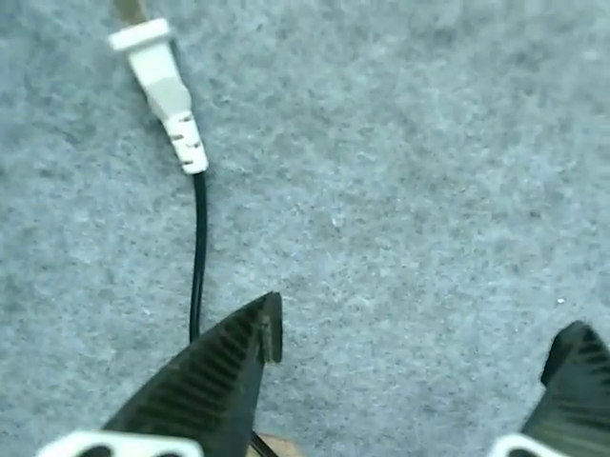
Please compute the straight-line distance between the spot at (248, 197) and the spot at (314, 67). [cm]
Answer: 4.2 cm.
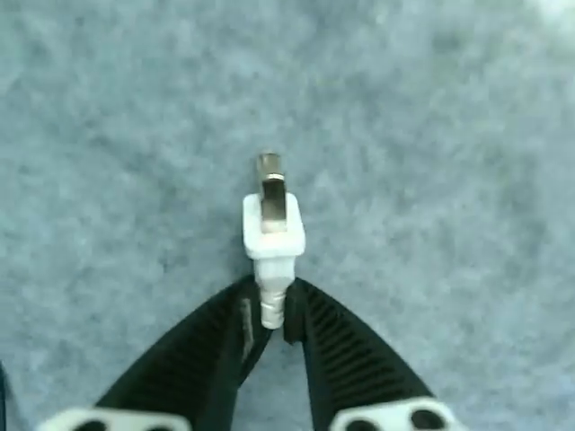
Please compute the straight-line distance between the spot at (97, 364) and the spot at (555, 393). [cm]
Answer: 15.9 cm.
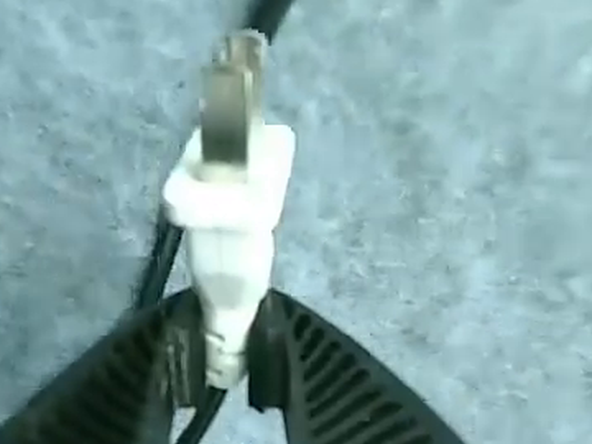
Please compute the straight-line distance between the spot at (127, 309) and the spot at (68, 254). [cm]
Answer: 1.9 cm.
